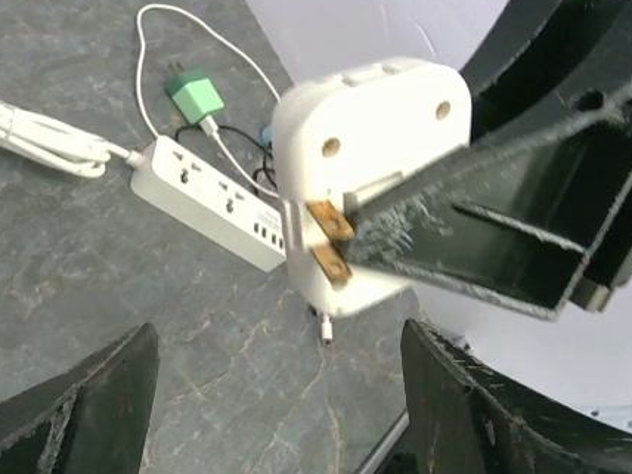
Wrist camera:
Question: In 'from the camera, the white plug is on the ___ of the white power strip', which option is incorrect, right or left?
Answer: left

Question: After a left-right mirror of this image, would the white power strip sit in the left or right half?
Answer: right

